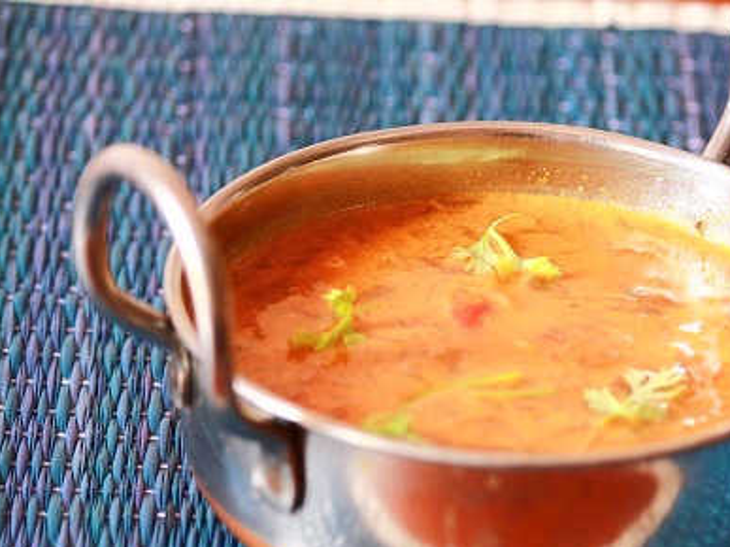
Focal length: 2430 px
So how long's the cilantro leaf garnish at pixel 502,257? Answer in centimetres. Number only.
2.4
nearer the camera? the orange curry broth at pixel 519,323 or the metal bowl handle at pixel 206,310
metal bowl handle
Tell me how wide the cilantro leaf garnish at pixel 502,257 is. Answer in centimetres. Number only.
1.5
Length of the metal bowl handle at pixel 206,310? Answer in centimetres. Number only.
7.5
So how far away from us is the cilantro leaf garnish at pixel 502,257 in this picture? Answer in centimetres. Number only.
53.2
